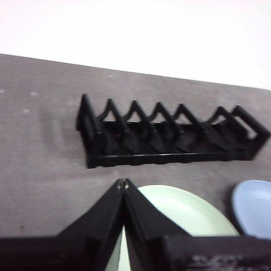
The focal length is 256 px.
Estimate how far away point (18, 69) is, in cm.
64.4
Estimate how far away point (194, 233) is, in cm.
38.1
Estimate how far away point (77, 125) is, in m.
0.509
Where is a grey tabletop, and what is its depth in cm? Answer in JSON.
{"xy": [6, 147], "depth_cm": 42.2}
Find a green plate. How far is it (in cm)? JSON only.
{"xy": [186, 217], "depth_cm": 40.0}
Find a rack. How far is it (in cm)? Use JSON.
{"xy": [169, 136], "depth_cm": 50.3}
